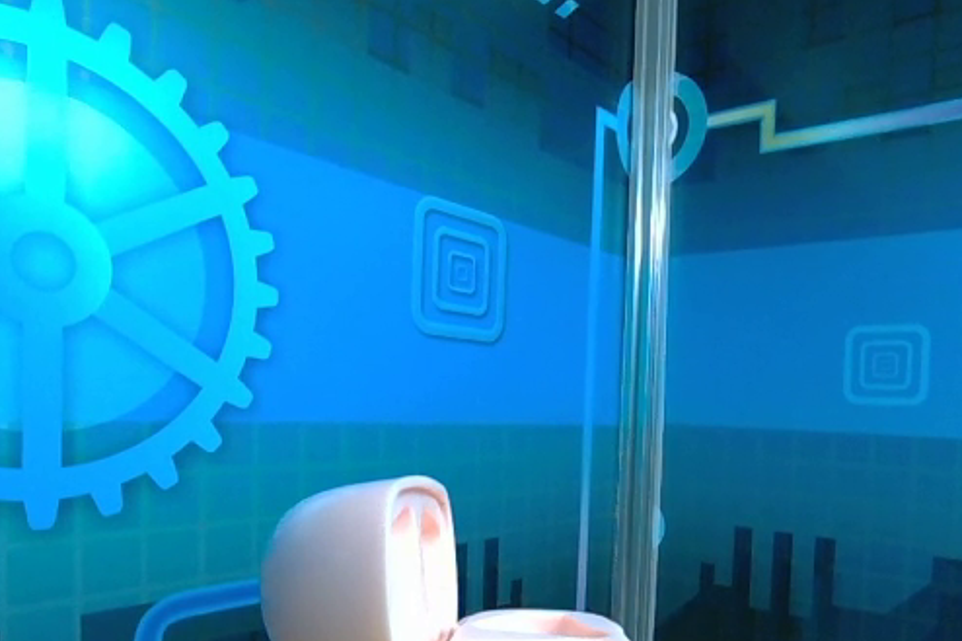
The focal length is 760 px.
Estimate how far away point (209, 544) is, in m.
0.492
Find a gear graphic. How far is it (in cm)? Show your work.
Location: (0, 279)
Opposite edges: (90, 37), (90, 495)
Apparent size = 495 − 37 = 458 px
Real size ≈ 26.0 cm
Distance = focal length × real size ÷ apparent size = 760 × 26.0 ÷ 458 = 43.1 cm
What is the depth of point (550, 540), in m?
0.779
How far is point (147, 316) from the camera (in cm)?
45.5
